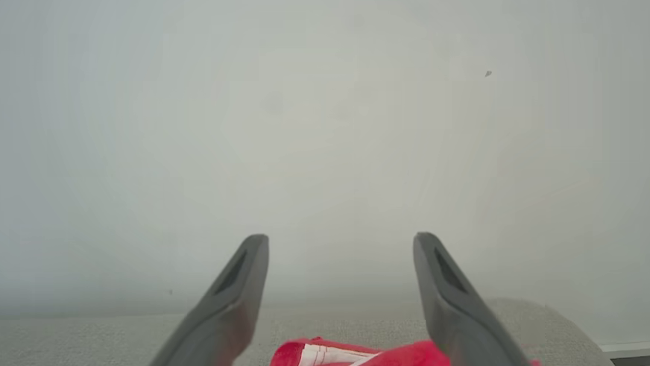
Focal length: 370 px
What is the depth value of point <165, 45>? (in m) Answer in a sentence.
Point <165, 45> sits about 0.356 meters away.
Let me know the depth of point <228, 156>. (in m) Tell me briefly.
Around 0.421 meters.
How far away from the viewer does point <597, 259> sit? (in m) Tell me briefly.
About 0.504 meters.
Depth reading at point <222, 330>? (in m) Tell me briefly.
Close to 0.076 meters.
